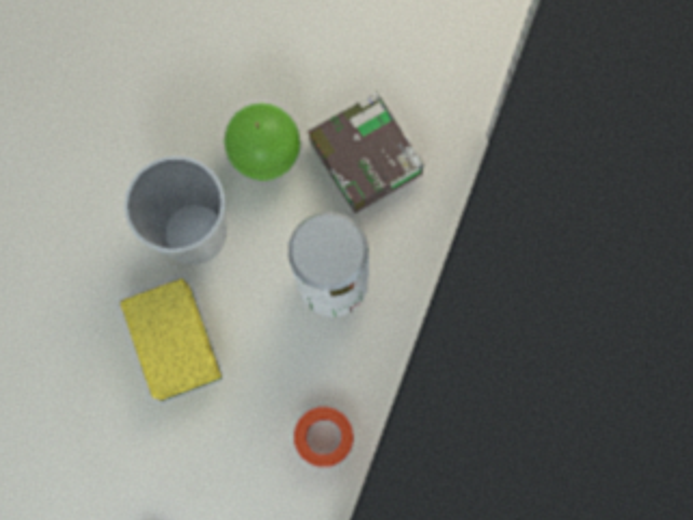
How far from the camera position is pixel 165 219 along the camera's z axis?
2.737 ft

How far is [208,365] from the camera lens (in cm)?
77.7

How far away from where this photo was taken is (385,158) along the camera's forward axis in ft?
2.713

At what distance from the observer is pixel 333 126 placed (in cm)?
83.6

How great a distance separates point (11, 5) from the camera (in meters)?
0.908

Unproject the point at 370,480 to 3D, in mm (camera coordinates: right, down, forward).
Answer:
(6, 55, 214)

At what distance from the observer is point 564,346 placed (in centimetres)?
22.1

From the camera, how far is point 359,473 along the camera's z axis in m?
0.782

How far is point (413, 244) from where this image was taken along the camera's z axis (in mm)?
836

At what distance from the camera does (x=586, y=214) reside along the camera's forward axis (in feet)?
0.753
